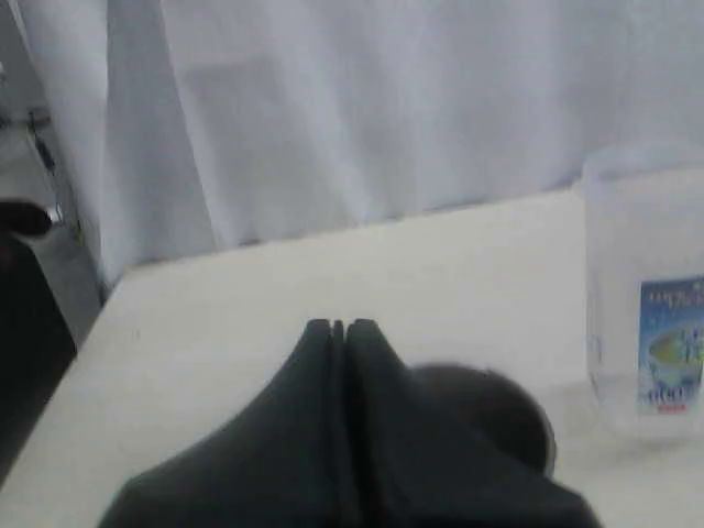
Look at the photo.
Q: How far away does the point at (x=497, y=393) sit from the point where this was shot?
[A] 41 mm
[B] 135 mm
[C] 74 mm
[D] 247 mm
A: D
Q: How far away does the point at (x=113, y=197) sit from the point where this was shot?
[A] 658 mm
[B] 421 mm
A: A
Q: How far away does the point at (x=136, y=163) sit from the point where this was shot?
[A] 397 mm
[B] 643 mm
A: B
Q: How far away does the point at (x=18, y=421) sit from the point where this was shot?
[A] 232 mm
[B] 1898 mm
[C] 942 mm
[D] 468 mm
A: D
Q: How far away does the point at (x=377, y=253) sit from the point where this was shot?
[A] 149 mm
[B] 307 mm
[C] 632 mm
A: C
